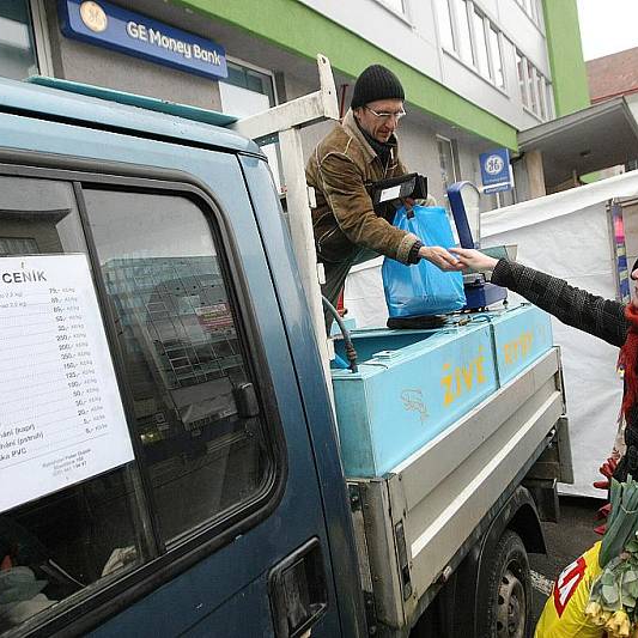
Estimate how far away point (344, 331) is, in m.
1.738
